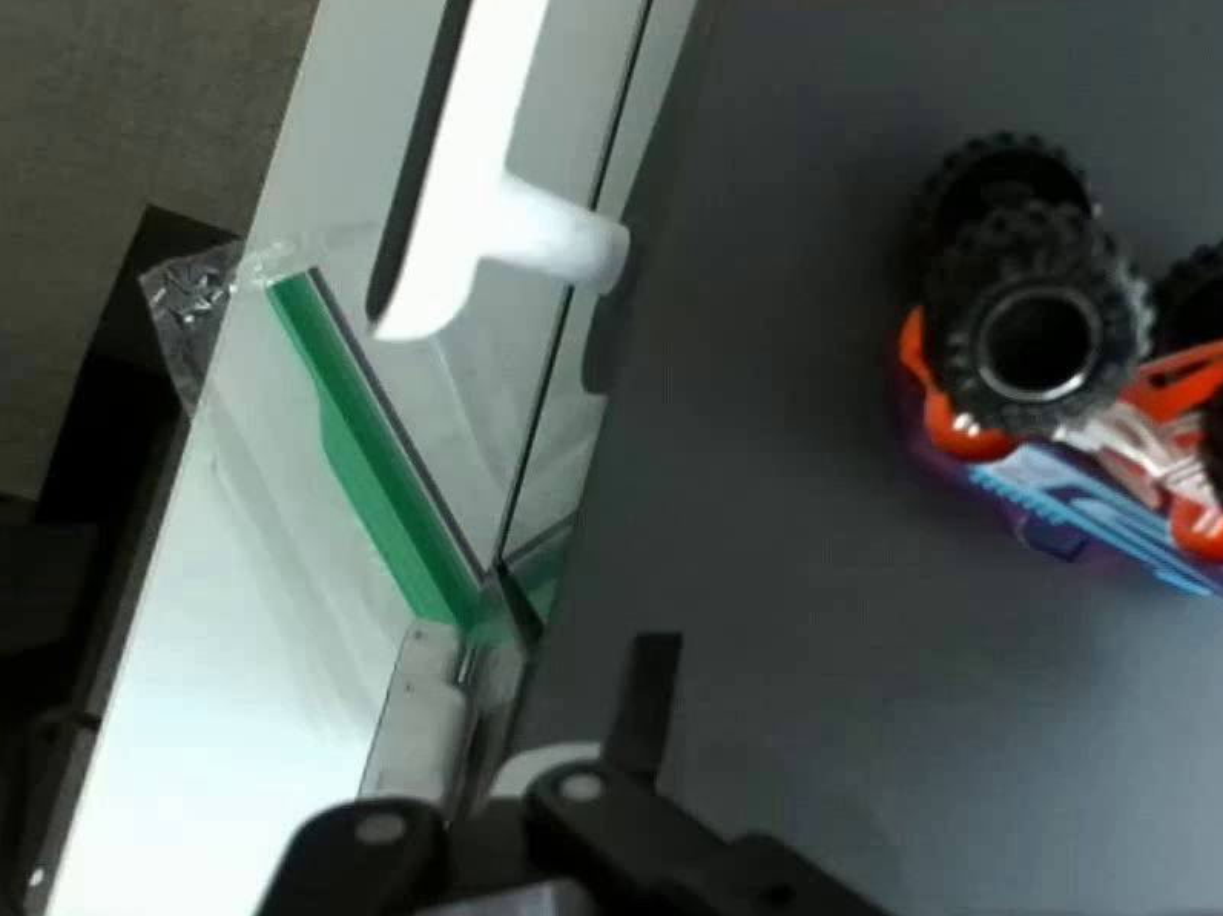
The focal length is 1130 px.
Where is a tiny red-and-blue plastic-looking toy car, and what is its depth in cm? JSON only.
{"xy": [1191, 433], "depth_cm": 14.8}
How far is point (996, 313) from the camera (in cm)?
13.2
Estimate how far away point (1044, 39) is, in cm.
17.9
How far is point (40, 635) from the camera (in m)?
0.91
